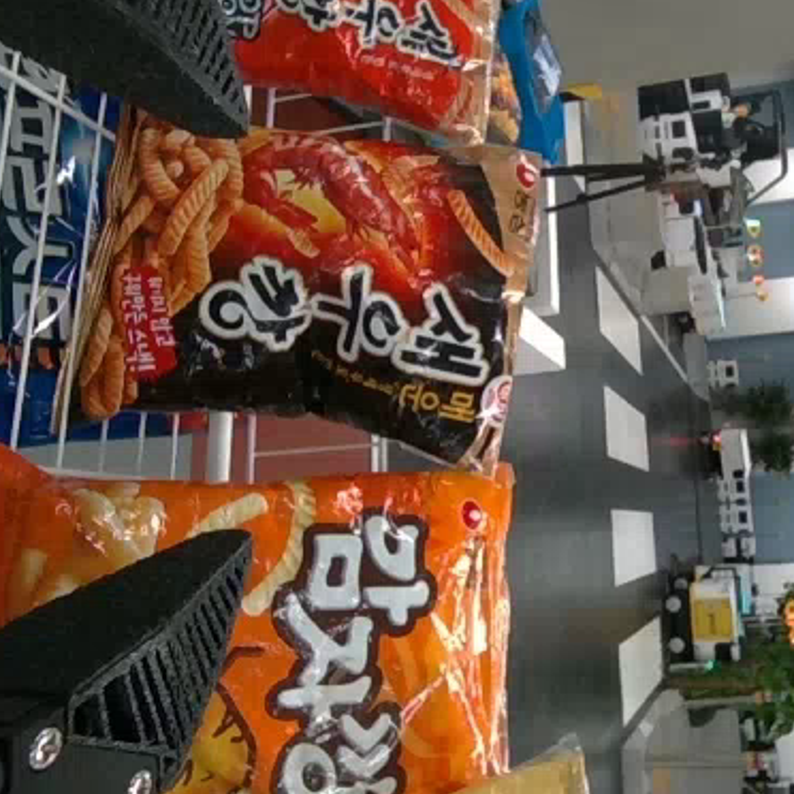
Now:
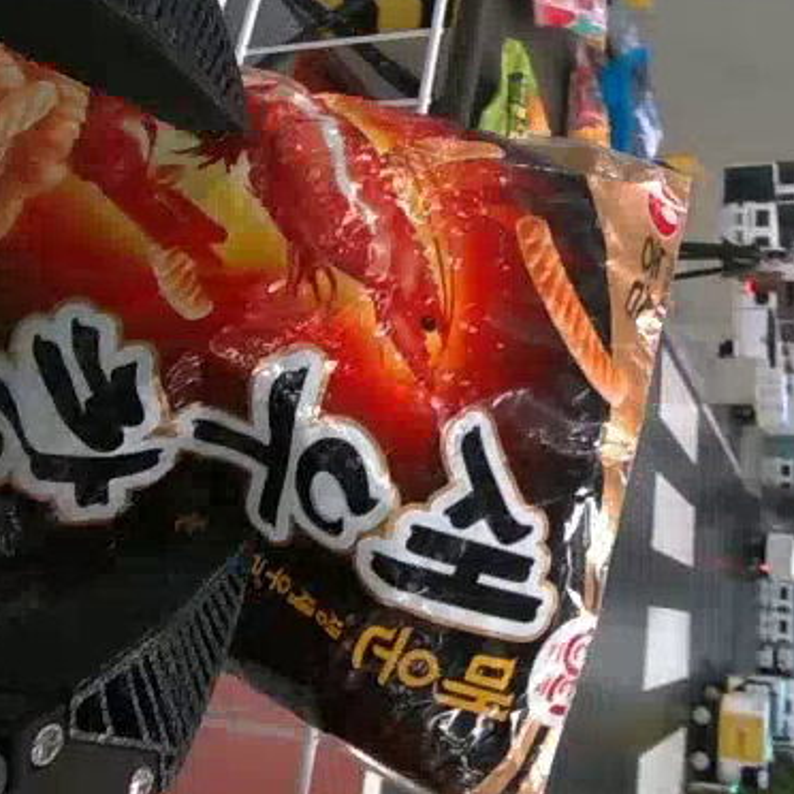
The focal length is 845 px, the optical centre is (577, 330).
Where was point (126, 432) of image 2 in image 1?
[292, 308]
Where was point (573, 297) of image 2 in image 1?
[480, 226]
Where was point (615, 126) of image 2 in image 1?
[517, 74]
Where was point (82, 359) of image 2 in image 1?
[270, 279]
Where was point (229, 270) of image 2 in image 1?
[321, 233]
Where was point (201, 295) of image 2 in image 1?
[313, 246]
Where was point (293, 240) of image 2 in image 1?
[346, 216]
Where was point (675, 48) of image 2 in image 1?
out of view
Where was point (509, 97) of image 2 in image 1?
hidden
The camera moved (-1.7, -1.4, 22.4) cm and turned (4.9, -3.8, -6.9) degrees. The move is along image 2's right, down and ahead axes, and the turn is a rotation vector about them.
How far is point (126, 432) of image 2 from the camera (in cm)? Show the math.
Same point in image 1: (292, 308)
Lens distortion: small
With the camera's turn undone = (292, 308) rotated by (-4.9, 3.8, 6.9) degrees = (353, 350)
Shift in x = 353 - 126 = 227 px
Pixels from centre = 353 - 577 = -224 px
Depth = (focal length · move right - pixels from centre · move ahead) / shift = (845 · (-1.7) - (-224) · 22.4) / 227 = (-1436.5 - (-5017.6)) / 227 = 3581.1 / 227 = 15.8 cm
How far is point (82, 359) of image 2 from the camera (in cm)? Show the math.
Same point in image 1: (270, 279)
Lens distortion: small
With the camera's turn undone = (270, 279) rotated by (-4.9, 3.8, 6.9) degrees = (337, 319)
Shift in x = 337 - 82 = 255 px
Pixels from centre = 337 - 577 = -240 px
Depth = (focal length · move right - pixels from centre · move ahead) / shift = (845 · (-1.7) - (-240) · 22.4) / 255 = (-1436.5 - (-5376)) / 255 = 3939.5 / 255 = 15.4 cm
